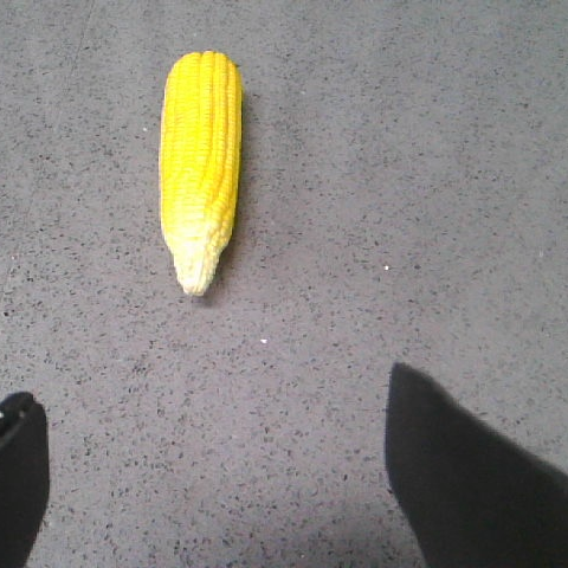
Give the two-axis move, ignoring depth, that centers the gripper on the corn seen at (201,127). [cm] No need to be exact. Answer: left 1; up 3
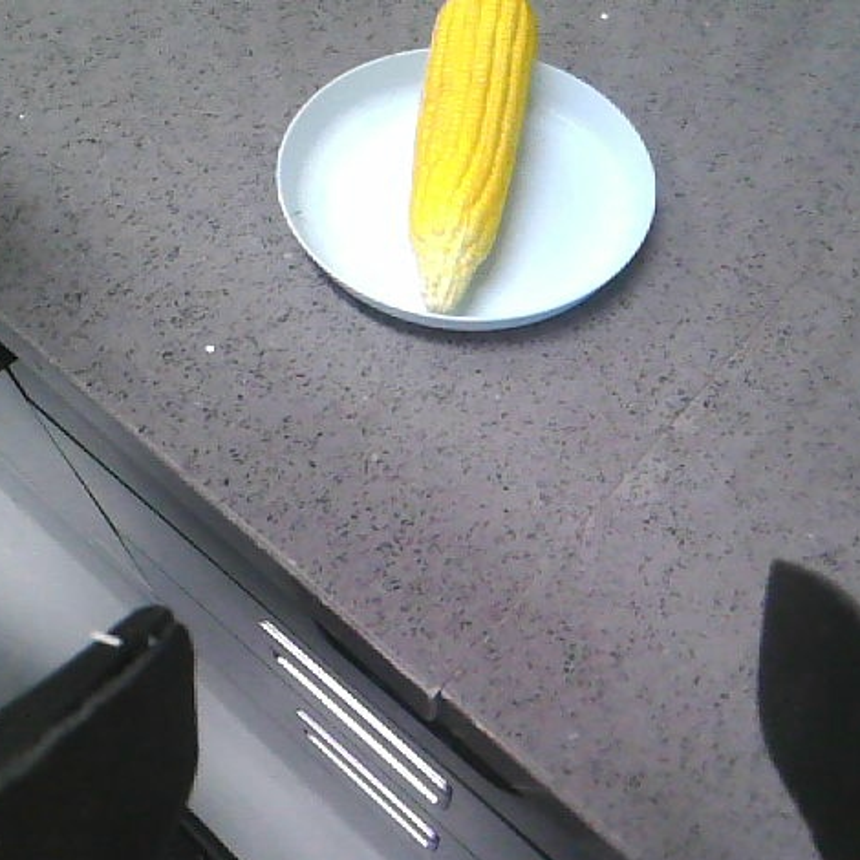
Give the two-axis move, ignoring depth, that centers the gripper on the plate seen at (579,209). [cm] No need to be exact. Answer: right 5; up 1
